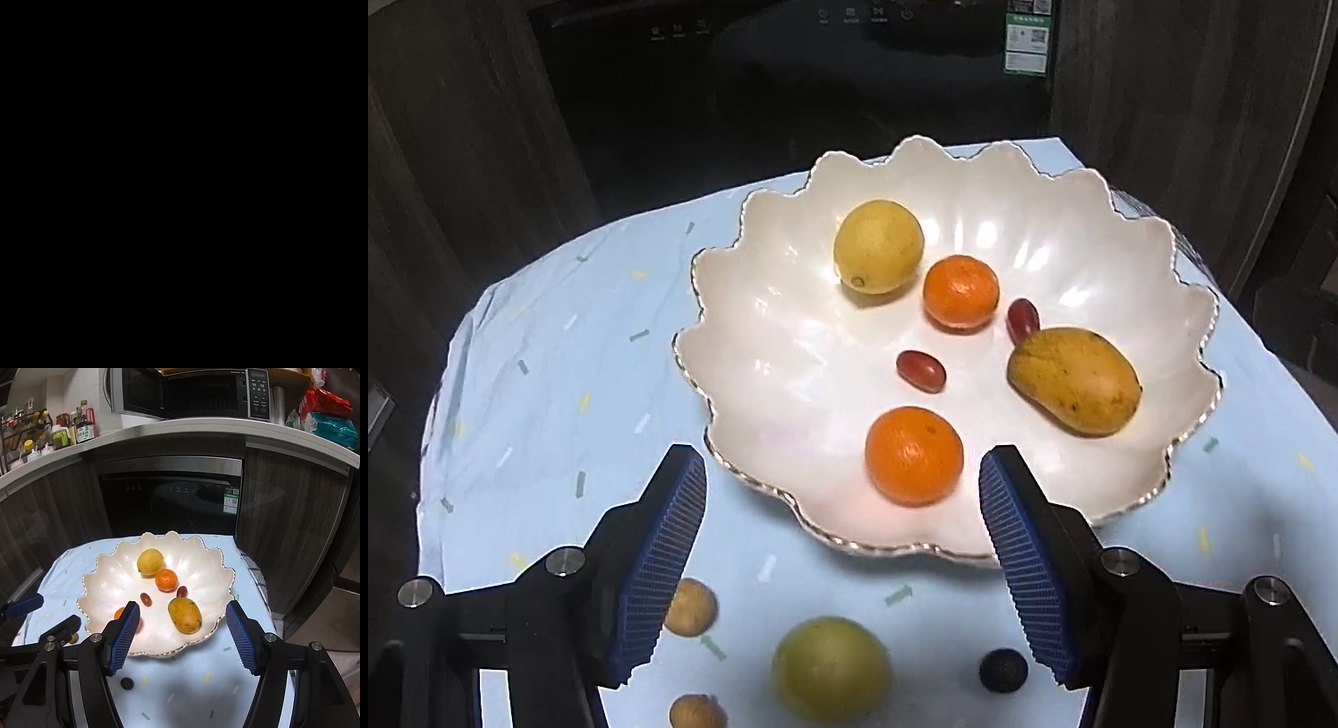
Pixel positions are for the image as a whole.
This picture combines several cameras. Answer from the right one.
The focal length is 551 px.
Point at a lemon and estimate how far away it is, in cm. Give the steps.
Location: (878, 247)
Opposite edges: (864, 202), (893, 296)
Apparent span = √((893 - 864)² + (296 - 202)²) = 98 px
True span ≈ 5.9 cm
Depth = focal length × true span / apparent span = 551 × 5.9 / 98 = 33.2 cm
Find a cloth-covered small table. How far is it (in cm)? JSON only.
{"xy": [562, 385], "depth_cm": 32.3}
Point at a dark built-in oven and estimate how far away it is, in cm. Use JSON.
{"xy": [795, 63], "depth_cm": 52.5}
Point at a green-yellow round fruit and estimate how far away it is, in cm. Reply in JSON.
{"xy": [831, 669], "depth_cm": 17.4}
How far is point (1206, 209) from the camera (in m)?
0.548
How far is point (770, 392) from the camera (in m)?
0.291
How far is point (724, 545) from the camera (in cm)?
25.1
